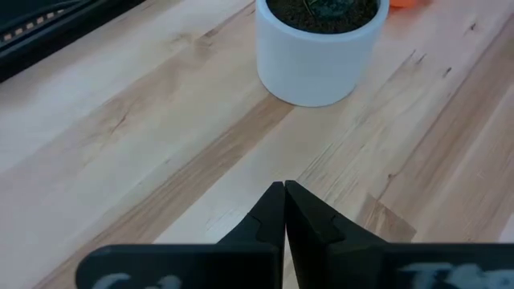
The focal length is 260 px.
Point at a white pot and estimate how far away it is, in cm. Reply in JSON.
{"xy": [311, 63], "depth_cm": 18.7}
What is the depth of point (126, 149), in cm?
21.3
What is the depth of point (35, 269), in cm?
17.3
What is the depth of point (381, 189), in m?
0.195
